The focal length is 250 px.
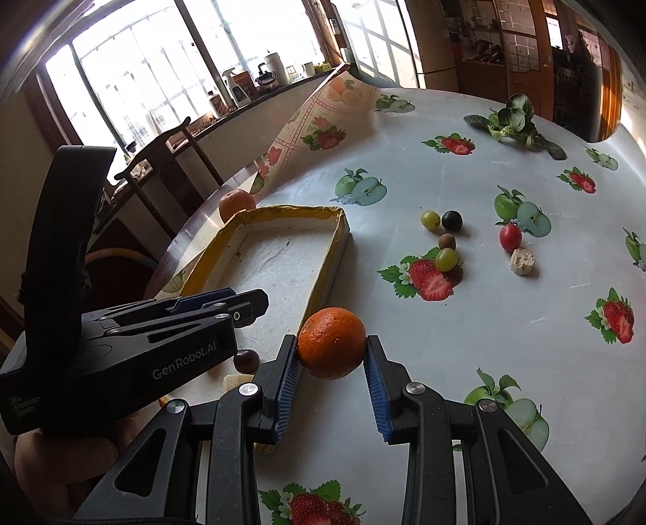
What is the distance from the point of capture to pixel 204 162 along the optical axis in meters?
1.04

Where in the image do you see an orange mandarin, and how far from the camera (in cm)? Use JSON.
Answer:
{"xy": [331, 343], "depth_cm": 10.5}

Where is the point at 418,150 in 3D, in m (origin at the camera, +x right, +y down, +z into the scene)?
(0.153, -0.217, 0.367)

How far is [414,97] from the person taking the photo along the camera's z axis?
43.3 centimetres

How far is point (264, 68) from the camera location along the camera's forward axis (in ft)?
3.50

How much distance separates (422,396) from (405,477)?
0.14m

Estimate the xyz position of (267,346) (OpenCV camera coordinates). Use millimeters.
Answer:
(-68, 76, 261)

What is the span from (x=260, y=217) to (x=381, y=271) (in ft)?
0.68

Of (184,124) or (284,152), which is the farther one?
(184,124)

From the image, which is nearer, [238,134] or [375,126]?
[375,126]

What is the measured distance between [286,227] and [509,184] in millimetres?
354

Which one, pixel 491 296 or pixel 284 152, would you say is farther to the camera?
pixel 284 152

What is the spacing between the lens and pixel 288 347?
108 mm

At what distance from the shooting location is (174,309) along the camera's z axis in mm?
146

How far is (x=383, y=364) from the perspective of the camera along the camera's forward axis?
94 millimetres

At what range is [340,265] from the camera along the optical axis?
30.7cm

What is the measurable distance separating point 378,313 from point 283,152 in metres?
0.39

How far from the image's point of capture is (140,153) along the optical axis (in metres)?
0.80
